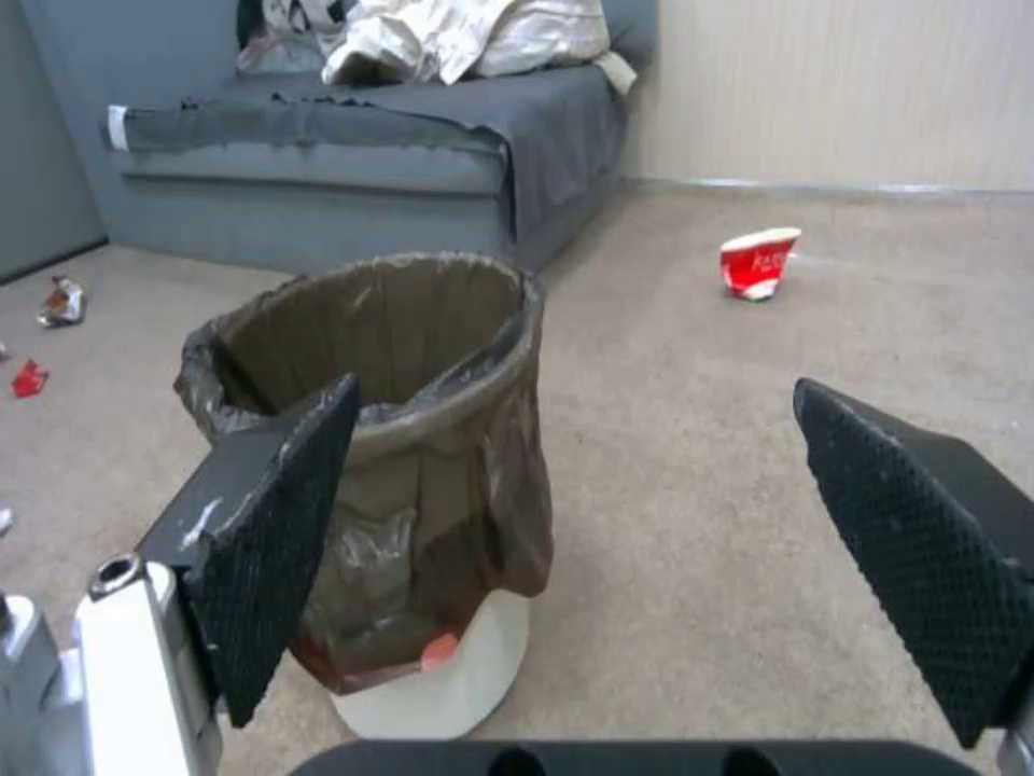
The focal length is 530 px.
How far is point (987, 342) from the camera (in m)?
0.778
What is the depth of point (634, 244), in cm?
120.1
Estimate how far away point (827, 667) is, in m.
0.441
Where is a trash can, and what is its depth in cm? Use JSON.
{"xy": [443, 513], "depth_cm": 32.9}
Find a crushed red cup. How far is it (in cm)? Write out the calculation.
Position in the image: (752, 257)
Endpoints: (721, 264), (784, 264)
Apparent size = 784 - 721 = 63 px
Actual size ≈ 11.7 cm
Distance = focal length × actual size / apparent size = 530 × 11.7 / 63 = 98.4 cm
